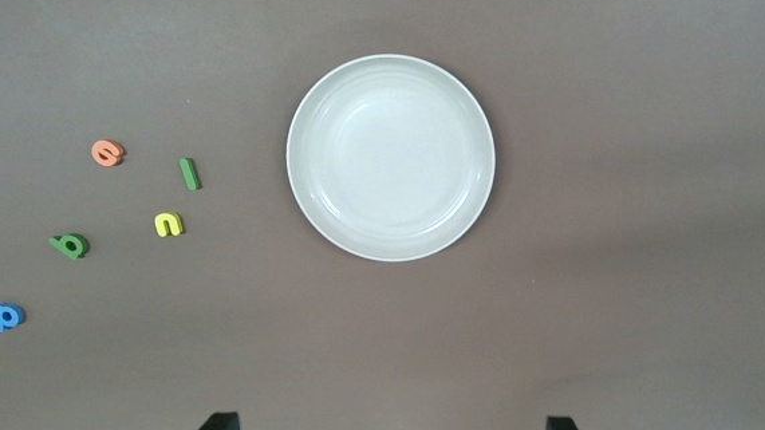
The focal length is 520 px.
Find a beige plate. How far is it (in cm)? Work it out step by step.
Pixel: (390, 156)
Opposite edges: (286, 158), (496, 158)
Apparent size = 496 − 286 = 210 px
Real size ≈ 20.1 cm
Distance from the camera = focal length × real size ÷ apparent size = 520 × 20.1 ÷ 210 = 49.8 cm
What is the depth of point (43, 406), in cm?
61.1
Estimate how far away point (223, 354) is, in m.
0.589
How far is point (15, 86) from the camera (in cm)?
49.7
